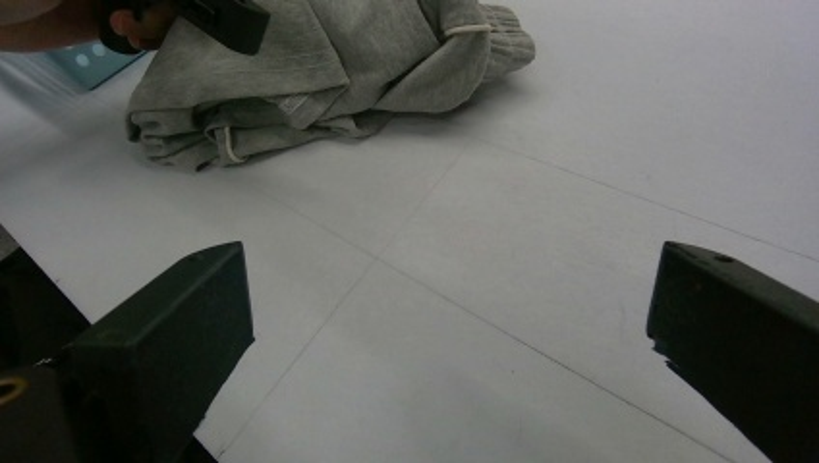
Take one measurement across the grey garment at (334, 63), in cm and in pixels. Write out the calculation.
True size ≈ 23.0 cm
Endpoints: (129, 107), (519, 24)
Size in pixels = √((519 - 129)² + (107 - 24)²) = 399 px
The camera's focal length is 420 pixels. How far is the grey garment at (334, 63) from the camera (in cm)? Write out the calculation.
Depth = focal length × true size / size in pixels = 420 × 23.0 / 399 = 24.2 cm
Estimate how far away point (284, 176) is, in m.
0.251
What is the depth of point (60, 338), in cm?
21.7
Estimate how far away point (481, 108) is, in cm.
25.2
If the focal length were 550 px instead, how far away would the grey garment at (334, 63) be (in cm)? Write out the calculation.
Depth = focal length × true size / size in pixels = 550 × 23.0 / 399 = 31.7 cm
